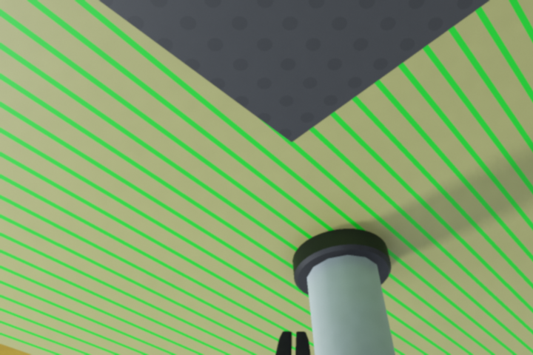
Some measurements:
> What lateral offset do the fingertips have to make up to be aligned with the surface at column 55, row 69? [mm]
left: 161 millimeters
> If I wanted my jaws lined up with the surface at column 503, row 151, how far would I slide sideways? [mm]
right: 151 millimeters
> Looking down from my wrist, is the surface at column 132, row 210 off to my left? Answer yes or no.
yes
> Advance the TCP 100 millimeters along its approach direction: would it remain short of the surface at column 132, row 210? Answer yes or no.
yes
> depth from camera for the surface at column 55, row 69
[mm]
375 millimeters
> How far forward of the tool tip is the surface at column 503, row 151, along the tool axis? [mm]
294 millimeters
